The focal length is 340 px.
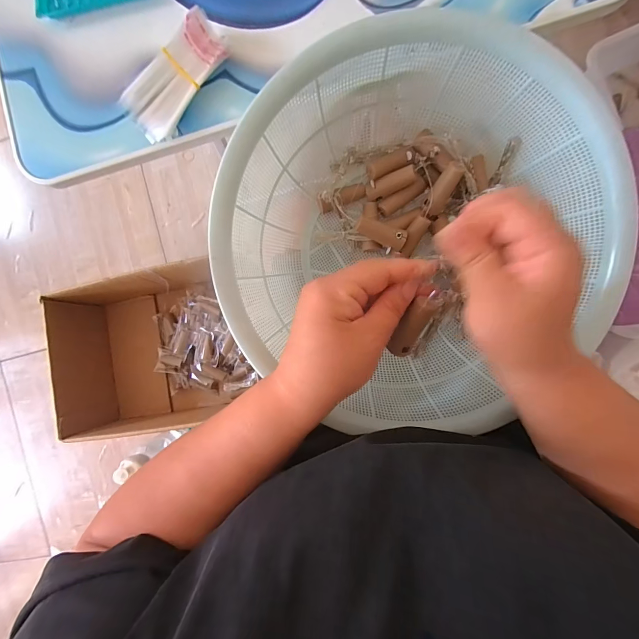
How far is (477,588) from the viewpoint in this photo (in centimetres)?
15.8

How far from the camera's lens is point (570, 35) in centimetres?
76.1

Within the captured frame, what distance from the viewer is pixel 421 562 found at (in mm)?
169

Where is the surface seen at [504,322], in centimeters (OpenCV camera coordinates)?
(10.9, 0.2, 20.1)

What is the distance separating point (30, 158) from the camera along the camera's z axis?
34.9cm

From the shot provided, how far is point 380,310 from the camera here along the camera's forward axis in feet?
0.726

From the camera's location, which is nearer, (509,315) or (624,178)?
(509,315)

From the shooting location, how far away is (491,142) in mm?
330

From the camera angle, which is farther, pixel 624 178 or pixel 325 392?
pixel 624 178

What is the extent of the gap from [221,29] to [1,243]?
1058 mm

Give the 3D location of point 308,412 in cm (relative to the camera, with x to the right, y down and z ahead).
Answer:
(-0.7, 6.1, 21.8)

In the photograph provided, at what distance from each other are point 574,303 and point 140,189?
0.986 m

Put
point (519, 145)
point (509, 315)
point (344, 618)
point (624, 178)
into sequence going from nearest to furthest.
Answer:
point (344, 618) → point (509, 315) → point (624, 178) → point (519, 145)

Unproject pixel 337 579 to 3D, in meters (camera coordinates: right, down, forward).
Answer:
(0.009, 0.127, 0.163)

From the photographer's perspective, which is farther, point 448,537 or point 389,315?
point 389,315

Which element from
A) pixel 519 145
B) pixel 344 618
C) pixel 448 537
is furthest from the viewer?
pixel 519 145

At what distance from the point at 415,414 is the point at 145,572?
233 mm

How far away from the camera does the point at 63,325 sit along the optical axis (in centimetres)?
63.1

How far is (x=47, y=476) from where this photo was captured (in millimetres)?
986

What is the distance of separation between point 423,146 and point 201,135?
0.212 meters

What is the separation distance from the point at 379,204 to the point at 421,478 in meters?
0.264

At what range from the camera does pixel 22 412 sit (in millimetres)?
985

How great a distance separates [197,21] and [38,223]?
37.25 inches
